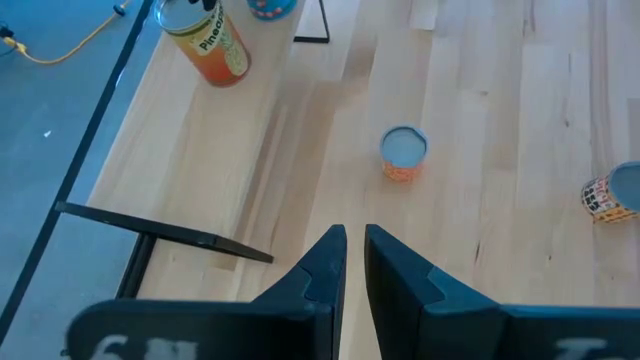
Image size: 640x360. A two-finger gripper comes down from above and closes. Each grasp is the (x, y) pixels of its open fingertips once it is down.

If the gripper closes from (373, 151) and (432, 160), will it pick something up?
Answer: Yes

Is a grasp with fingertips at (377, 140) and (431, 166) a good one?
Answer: Yes

